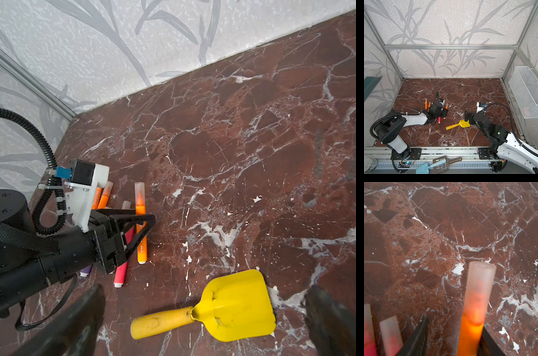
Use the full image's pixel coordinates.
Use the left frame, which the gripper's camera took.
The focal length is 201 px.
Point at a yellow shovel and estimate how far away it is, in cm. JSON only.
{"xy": [233, 302], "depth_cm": 25.1}
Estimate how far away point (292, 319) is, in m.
0.237
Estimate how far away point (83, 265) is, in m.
0.270
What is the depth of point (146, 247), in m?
0.359
